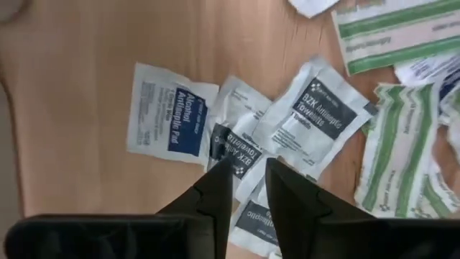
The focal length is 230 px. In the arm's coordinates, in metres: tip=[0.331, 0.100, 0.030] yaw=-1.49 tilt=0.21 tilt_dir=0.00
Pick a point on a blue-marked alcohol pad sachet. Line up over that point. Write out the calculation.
Blue-marked alcohol pad sachet: pixel (173, 101)
Spot straight below the gripper: (248, 159)
Gap right in the image ≈ -0.041 m
Gap up in the image ≈ 0.033 m
Image right, in the arm's axes = (cos(yaw), sin(yaw)) = (cos(-1.49), sin(-1.49)) = (0.081, -0.997)
Image up, in the arm's axes = (-sin(yaw), cos(yaw)) = (0.997, 0.081)
Move = gap right * image right + gap up * image up = -0.041 * (0.081, -0.997) + 0.033 * (0.997, 0.081) = (0.030, 0.044) m
Target = tip + move = (0.331, 0.100) + (0.030, 0.044) = (0.361, 0.144) m
Distance to move = sqrt(0.030^2 + 0.044^2) = 0.053 m
Already lined up (within 0.02 m)? 0.053 >= 0.02, so no
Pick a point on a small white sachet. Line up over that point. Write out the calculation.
Small white sachet: pixel (313, 118)
Spot straight below the gripper: (248, 159)
Gap right in the image ≈ 0.036 m
Gap up in the image ≈ 0.023 m
Image right, in the arm's axes = (cos(yaw), sin(yaw)) = (cos(-1.49), sin(-1.49)) = (0.081, -0.997)
Image up, in the arm's axes = (-sin(yaw), cos(yaw)) = (0.997, 0.081)
Move = gap right * image right + gap up * image up = 0.036 * (0.081, -0.997) + 0.023 * (0.997, 0.081) = (0.026, -0.034) m
Target = tip + move = (0.331, 0.100) + (0.026, -0.034) = (0.357, 0.066) m
Distance to move = sqrt(0.026^2 + (-0.034)^2) = 0.043 m
Already lined up (within 0.02 m)? 0.043 >= 0.02, so no
